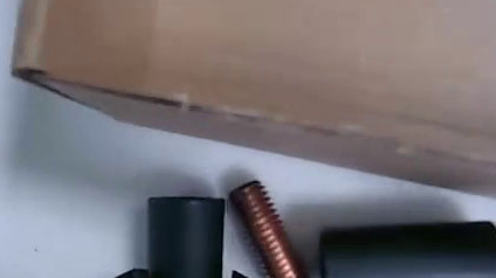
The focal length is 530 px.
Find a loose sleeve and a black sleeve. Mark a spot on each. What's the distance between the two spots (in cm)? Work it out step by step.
Loose sleeve: pixel (412, 265), depth ≈ 11.8 cm
Black sleeve: pixel (185, 268), depth ≈ 13.1 cm
Gap across the image ≈ 5.0 cm
Depth gap = 13.1 − 11.8 = 1.3 cm
Straight-line distance = √(gap across the image² + depth gap²) = √(5.0² + 1.3²) = 5.2 cm
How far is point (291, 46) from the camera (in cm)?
13.6
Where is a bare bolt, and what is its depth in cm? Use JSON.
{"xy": [274, 255], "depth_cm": 13.2}
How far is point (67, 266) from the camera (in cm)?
14.8
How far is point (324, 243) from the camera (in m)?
0.123
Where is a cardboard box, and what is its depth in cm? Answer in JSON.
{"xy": [264, 50], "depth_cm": 13.8}
